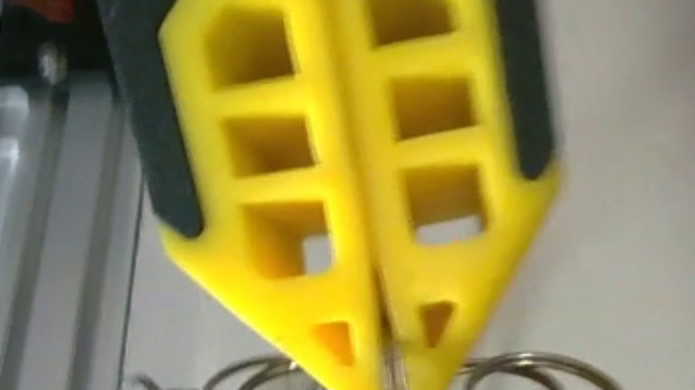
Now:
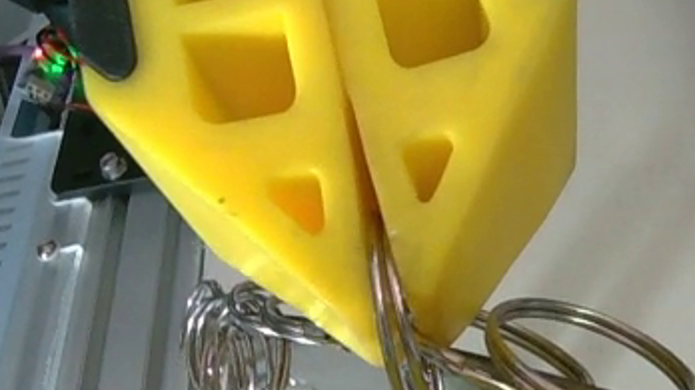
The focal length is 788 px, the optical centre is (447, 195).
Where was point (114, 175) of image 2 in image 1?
[53, 71]
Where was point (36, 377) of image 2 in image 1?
out of view
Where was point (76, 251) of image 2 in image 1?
[13, 152]
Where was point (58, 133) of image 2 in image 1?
out of view
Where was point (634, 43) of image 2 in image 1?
out of view
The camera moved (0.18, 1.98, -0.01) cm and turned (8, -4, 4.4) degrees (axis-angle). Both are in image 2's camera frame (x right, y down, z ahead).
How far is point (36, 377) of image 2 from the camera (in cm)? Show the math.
Match in image 1: out of view, so can't triangulate
Depth by eye: about 33.7 cm
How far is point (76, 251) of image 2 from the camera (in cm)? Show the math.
Match in image 1: (13, 152)
Lens distortion: small
With the camera's turn undone = (13, 152) rotated by (-8, 4, -4.4) degrees = (82, 292)
Parallax in y = 292 - 251 = 41 px
Pixels from centre = 292 - 195 = 97 px
Depth = (focal length * move down - pixels from centre * move ahead) / parallax = (788 * 1.98 - 97 * (-0.01)) / 41 = (1560.24 - (-0.97)) / 41 = 1561.21 / 41 = 38.1 cm
